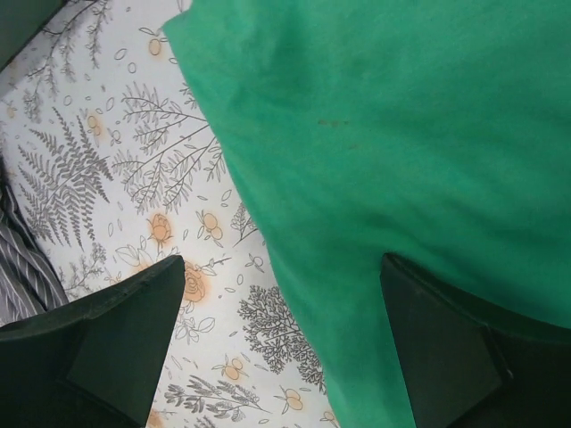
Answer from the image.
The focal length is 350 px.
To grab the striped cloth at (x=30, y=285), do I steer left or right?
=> Left.
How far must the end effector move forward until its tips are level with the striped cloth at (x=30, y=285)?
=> 7.2 cm.
